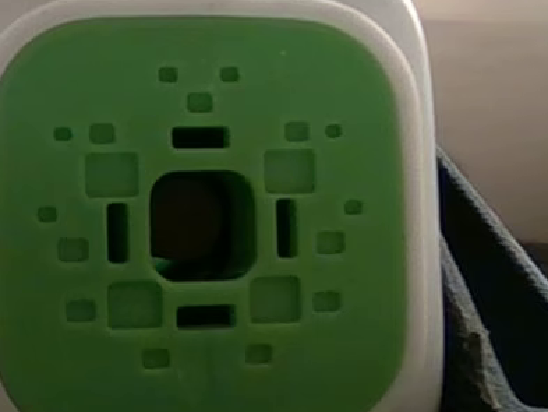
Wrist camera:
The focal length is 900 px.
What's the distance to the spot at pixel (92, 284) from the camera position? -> roughly 8.9cm
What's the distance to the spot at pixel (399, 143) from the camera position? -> roughly 9.9cm
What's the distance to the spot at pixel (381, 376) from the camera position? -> roughly 9.8cm
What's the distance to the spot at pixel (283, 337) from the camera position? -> roughly 9.4cm
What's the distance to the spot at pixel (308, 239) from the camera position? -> roughly 9.6cm
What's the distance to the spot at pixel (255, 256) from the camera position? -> roughly 9.3cm
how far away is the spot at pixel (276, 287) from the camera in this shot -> roughly 9.5cm
